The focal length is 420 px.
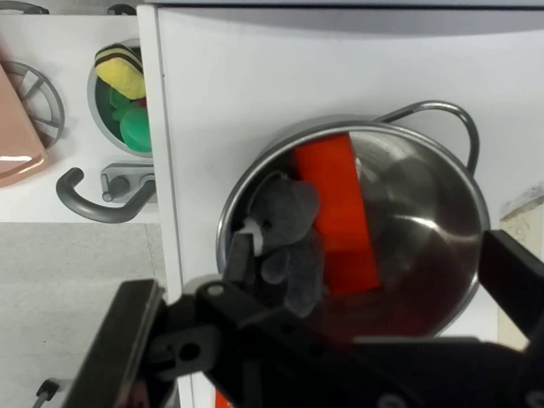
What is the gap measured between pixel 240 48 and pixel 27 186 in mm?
577

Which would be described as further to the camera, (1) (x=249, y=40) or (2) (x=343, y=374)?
(1) (x=249, y=40)

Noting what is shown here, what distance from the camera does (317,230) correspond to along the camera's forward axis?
21.2cm

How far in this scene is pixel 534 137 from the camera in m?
0.211

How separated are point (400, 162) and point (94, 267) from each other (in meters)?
1.217

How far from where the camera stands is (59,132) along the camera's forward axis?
0.622 m

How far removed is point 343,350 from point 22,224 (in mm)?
1347

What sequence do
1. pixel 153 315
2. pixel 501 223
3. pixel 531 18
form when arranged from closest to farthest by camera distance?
pixel 153 315 → pixel 531 18 → pixel 501 223

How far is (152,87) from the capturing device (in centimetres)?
21.6

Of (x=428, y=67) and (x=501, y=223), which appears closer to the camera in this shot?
(x=428, y=67)

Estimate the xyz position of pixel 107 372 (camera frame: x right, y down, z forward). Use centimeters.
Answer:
(-3.3, 3.4, 8.6)

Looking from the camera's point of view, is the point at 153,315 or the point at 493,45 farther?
the point at 493,45

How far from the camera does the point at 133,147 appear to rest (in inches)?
23.97

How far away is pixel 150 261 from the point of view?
4.029 feet

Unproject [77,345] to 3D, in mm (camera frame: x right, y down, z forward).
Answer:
(-619, 454, 1362)

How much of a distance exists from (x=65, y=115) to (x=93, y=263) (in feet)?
2.405

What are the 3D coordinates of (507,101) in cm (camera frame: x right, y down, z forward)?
(12.1, -5.2, 20.7)

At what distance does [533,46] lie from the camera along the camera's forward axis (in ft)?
0.646

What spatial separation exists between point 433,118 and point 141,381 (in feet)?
0.610

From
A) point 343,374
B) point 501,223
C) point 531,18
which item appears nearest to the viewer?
point 343,374

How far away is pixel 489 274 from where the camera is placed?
151mm

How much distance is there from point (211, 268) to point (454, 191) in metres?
0.144

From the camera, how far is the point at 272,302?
204 mm
